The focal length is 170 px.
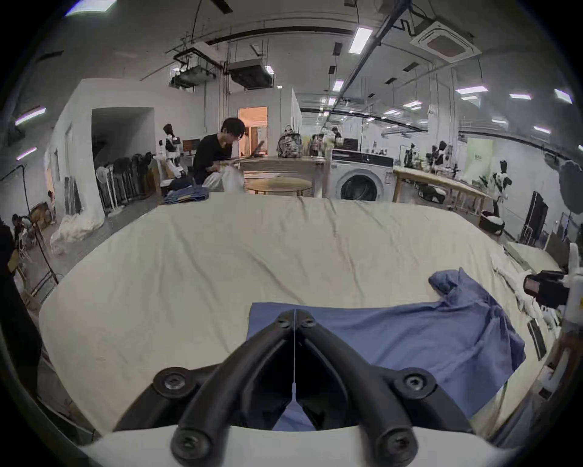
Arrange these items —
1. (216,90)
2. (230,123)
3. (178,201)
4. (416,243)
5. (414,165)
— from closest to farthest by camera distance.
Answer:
(416,243)
(178,201)
(230,123)
(216,90)
(414,165)

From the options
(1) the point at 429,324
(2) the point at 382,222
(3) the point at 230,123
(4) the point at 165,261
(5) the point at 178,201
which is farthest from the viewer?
(3) the point at 230,123

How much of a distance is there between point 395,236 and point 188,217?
2.731 ft

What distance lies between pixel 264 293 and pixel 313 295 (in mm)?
101

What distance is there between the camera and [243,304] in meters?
0.315

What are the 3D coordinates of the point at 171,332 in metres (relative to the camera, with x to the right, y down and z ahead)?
(-0.220, 0.180, 0.234)

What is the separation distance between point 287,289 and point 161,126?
543.8cm

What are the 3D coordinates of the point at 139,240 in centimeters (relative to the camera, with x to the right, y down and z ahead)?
(-55.8, 2.2, 47.4)

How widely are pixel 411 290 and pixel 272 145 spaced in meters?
6.384

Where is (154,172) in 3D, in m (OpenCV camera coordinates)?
(-3.600, -1.602, 3.423)

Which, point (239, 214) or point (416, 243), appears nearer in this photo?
point (416, 243)

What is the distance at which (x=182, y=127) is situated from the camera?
13.048 feet

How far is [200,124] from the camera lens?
464.2 cm

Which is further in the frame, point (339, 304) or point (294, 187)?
point (294, 187)

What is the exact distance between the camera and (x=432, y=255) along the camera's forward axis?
0.461m

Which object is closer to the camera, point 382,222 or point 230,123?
point 382,222

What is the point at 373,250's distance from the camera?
0.496m

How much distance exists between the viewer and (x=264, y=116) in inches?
208.87

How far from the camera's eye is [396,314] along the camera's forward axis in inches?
11.54

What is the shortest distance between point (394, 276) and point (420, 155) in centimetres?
712.3

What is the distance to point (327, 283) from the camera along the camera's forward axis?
1.237 ft

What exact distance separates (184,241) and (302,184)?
1474 mm

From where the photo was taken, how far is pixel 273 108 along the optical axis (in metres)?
5.046
